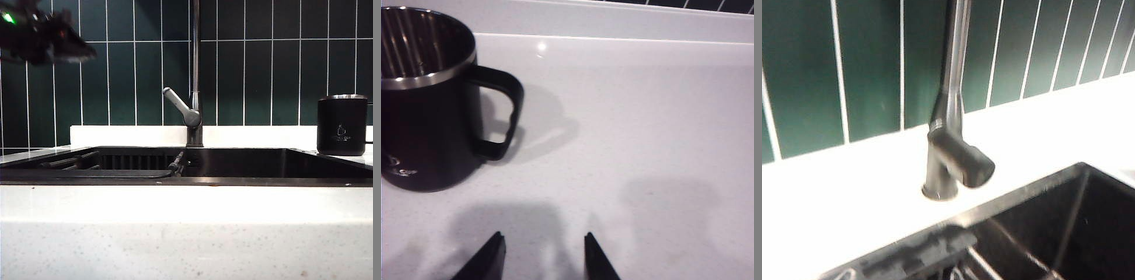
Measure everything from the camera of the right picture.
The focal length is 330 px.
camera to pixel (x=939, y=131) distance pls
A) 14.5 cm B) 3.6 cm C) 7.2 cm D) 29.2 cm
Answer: D
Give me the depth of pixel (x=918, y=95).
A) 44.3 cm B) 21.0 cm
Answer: A
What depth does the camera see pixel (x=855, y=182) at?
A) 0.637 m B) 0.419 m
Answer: B
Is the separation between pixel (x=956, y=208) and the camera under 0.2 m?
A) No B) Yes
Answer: A
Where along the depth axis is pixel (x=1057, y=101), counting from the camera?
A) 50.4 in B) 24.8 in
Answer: B
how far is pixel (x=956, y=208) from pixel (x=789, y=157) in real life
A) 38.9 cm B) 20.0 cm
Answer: B
